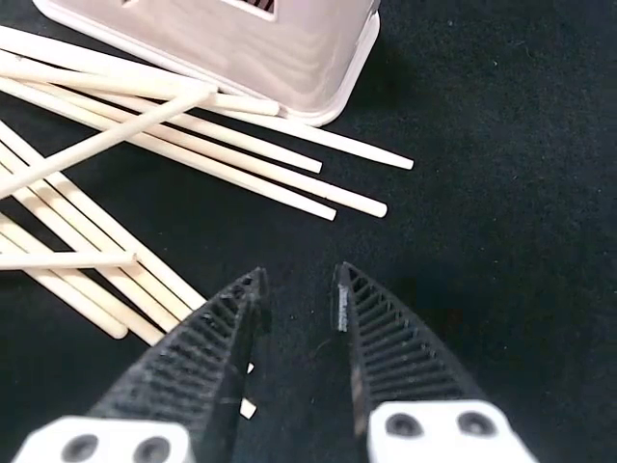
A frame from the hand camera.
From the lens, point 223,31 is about 14.8 centimetres away.
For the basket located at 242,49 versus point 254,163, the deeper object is point 254,163.
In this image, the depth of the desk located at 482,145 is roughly 18.9 centimetres.
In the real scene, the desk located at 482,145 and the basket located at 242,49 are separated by 10.8 centimetres, point to point.
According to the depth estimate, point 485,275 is 17.6 centimetres from the camera.
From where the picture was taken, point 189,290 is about 16.6 centimetres away.
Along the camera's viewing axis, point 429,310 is 17.1 centimetres out.
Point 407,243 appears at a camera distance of 17.7 centimetres.
